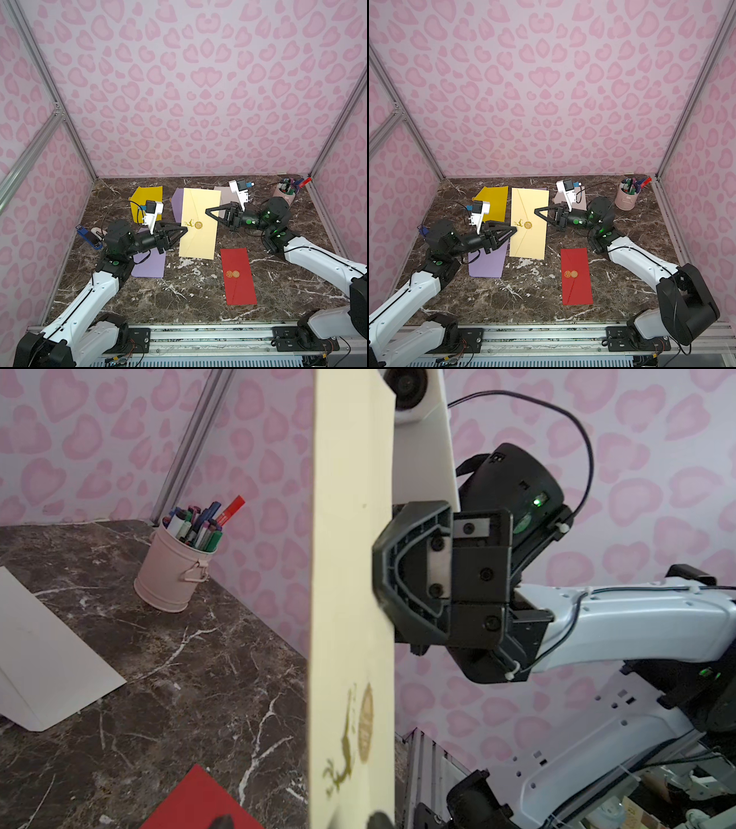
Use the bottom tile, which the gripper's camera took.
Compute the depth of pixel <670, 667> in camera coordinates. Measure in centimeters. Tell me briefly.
Somewhere near 43.3 cm.
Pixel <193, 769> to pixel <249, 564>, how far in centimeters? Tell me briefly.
51.1 cm
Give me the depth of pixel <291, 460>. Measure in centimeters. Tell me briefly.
Approximately 77.6 cm.
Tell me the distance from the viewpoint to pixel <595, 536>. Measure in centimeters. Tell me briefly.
Approximately 74.2 cm.
